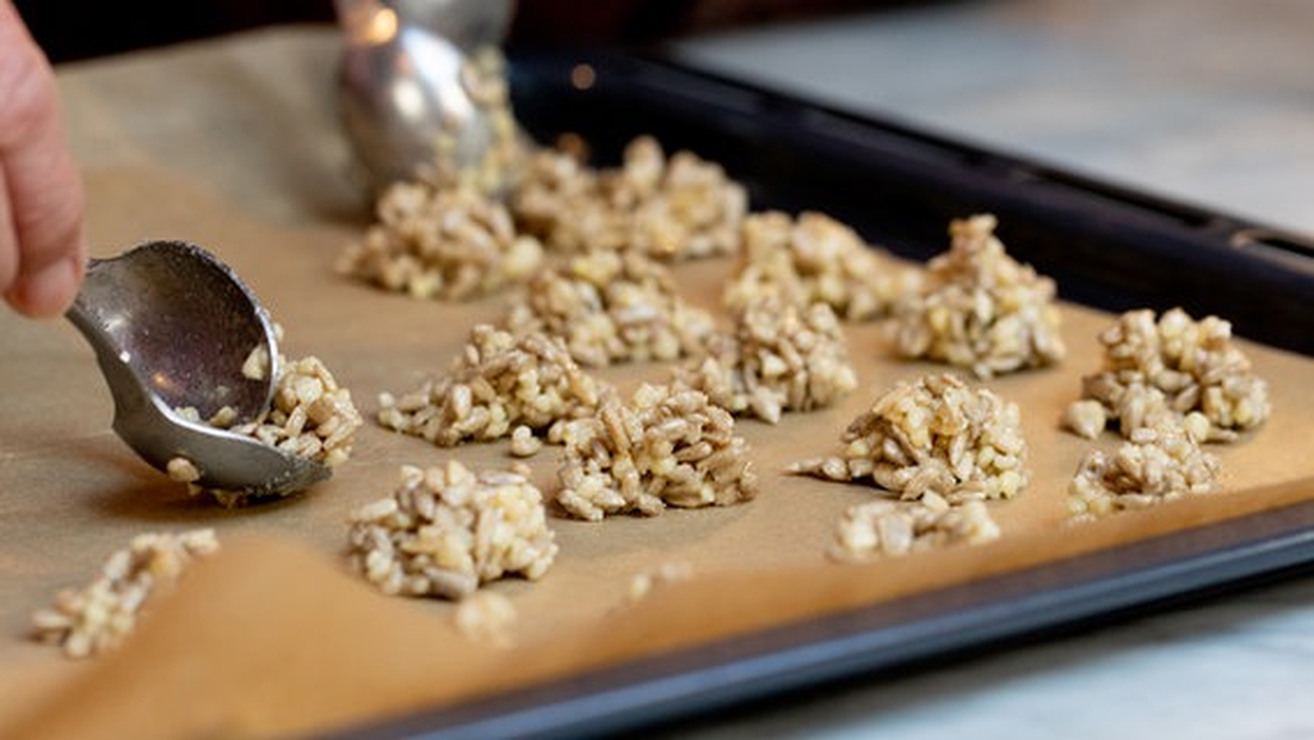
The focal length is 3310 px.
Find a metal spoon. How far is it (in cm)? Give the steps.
Pixel: (186, 364)
Edge pixels: (121, 255), (267, 493)
Span in pixels = √((267 - 121)² + (493 - 255)²) = 279 px
Real span ≈ 5.0 cm
Depth = focal length · real span / span in pixels = 3310 · 5.0 / 279 = 59.3 cm
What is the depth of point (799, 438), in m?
0.617
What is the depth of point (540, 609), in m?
0.536
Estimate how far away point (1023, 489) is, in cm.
58.9
